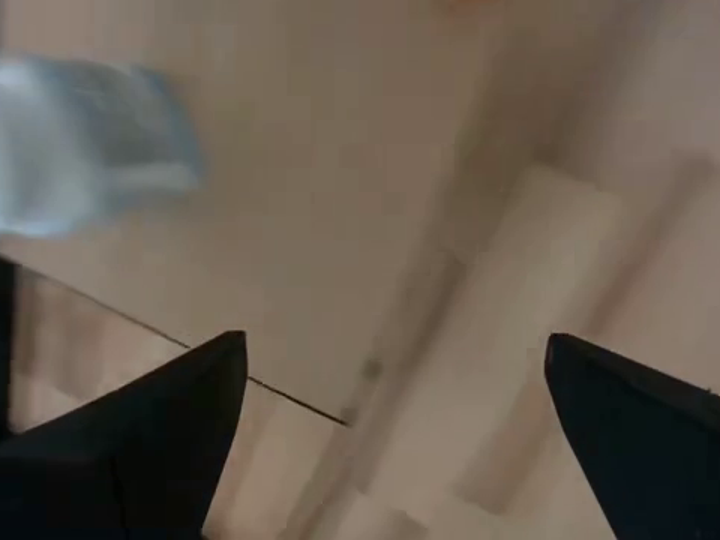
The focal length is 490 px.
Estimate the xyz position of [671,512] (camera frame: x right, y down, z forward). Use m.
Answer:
(0.047, 0.036, 0.071)

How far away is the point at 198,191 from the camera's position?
0.20 meters

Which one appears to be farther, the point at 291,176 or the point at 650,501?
the point at 291,176

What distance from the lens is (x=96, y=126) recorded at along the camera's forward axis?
0.16 m

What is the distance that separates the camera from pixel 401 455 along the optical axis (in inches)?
10.54

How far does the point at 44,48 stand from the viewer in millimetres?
194

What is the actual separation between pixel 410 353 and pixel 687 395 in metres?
0.17

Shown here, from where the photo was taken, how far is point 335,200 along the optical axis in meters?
0.18

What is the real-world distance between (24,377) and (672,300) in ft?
1.26

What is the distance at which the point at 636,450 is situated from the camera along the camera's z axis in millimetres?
78

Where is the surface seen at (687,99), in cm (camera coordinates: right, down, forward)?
(12.3, -6.4, 18.0)

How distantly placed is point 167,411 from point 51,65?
138mm

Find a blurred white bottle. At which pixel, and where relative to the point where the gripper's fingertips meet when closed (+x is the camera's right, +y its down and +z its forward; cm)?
[29, 143], offset (-10.7, -5.7, 3.1)

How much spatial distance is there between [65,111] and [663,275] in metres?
0.23

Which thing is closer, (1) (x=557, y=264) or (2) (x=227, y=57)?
(2) (x=227, y=57)

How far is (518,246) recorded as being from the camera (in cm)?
21.4

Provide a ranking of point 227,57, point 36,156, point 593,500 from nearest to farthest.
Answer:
point 36,156 < point 227,57 < point 593,500

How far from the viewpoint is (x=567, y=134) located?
0.19 meters
